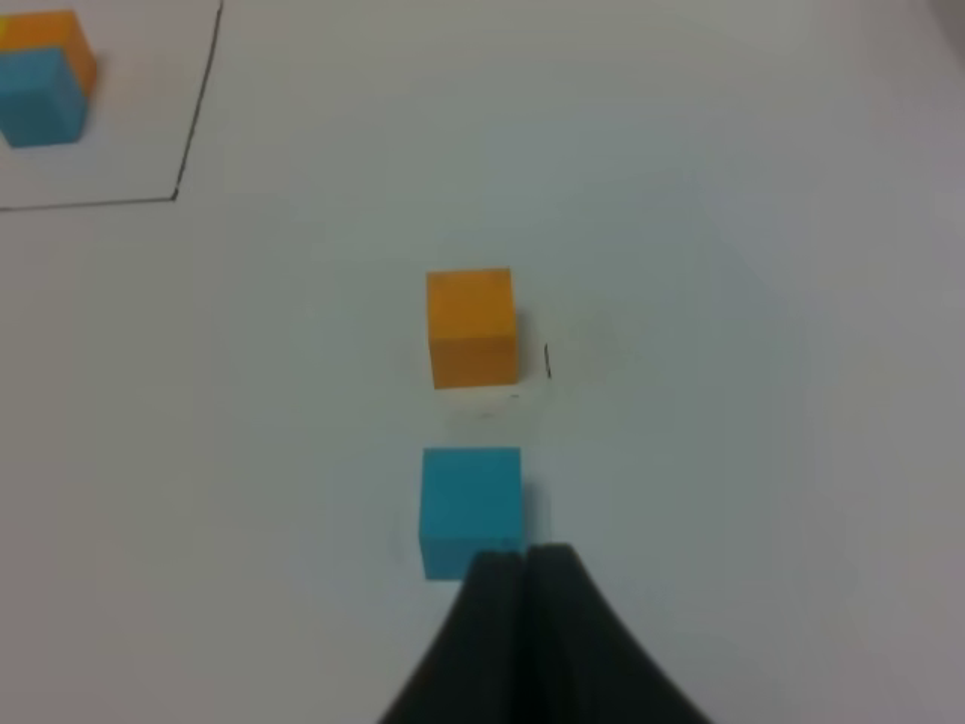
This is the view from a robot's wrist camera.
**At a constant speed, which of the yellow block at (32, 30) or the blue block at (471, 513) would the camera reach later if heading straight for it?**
the yellow block

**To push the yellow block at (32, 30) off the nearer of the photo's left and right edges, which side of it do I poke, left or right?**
right

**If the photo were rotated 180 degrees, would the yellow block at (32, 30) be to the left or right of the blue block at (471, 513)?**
right

